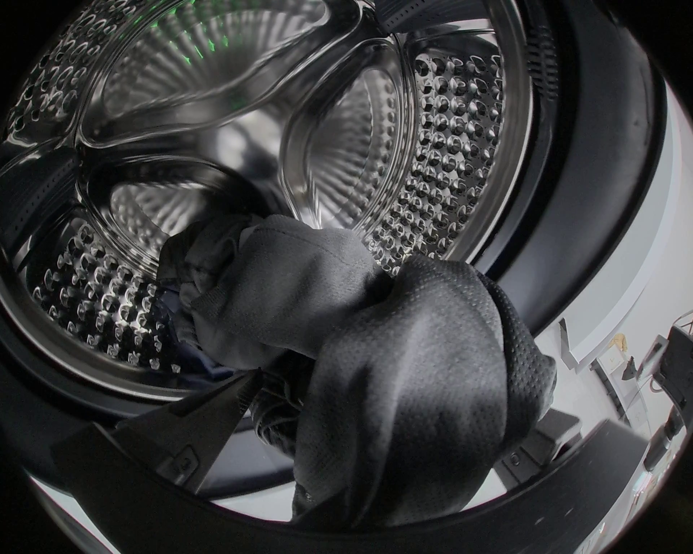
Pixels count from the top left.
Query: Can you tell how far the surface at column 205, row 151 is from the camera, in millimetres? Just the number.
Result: 159
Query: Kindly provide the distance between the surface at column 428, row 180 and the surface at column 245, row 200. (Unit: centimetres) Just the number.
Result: 27.9
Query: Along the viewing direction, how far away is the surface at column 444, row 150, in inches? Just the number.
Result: 8.9
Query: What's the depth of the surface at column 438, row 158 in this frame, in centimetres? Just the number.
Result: 24.2
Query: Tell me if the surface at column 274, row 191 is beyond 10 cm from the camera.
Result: Yep
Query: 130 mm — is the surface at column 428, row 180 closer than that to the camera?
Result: Nope
